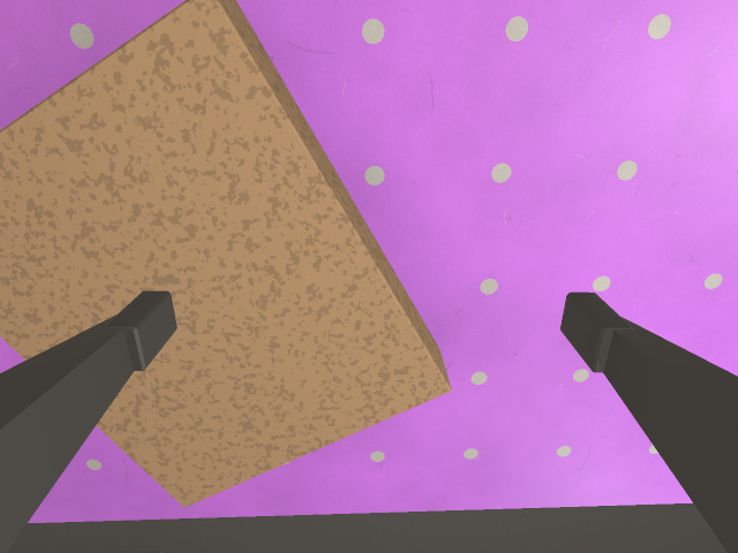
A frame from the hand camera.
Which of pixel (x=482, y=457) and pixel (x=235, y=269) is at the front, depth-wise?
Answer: pixel (x=235, y=269)
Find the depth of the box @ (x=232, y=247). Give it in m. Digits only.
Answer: 0.156
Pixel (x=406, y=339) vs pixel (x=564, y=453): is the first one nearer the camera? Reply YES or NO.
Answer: YES
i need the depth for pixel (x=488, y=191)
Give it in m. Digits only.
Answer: 0.182
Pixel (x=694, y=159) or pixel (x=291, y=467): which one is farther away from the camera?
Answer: pixel (x=291, y=467)
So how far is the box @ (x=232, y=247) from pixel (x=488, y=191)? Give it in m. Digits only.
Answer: 0.101
